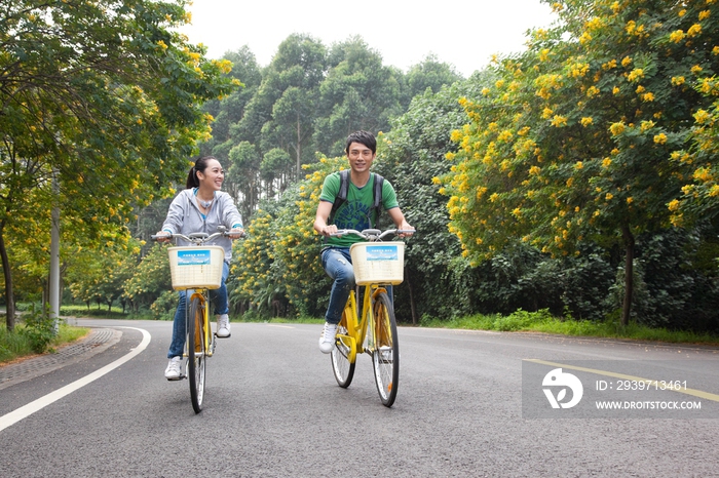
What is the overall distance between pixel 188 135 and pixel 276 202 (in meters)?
30.2

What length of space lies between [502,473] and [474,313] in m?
20.4

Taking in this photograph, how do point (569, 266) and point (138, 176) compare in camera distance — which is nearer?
point (138, 176)

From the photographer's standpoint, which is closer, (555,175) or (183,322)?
(183,322)

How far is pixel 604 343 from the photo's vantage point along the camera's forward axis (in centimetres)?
1205

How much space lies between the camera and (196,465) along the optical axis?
3.49 m

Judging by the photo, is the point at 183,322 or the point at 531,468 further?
the point at 183,322

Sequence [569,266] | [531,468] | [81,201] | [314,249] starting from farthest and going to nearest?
[314,249]
[569,266]
[81,201]
[531,468]

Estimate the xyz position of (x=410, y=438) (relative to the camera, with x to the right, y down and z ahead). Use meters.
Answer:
(0.29, 1.14, 3.95)

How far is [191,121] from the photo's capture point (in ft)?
36.4

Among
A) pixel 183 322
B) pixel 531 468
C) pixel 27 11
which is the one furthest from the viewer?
pixel 27 11

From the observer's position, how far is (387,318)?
4.97 metres

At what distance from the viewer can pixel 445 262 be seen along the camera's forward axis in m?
23.2

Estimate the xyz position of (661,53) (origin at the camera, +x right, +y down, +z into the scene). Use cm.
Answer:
(513, -315, 1179)

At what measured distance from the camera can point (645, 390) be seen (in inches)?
213

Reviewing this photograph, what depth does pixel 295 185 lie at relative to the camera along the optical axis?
43.0m

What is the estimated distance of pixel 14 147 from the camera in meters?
11.5

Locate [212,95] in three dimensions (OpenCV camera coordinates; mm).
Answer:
(-2378, -2312, 11211)

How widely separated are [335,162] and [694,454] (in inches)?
1114

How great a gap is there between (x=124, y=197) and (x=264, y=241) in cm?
2634

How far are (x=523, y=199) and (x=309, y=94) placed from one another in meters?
44.8

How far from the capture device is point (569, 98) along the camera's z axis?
498 inches

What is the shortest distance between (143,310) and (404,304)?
115 feet
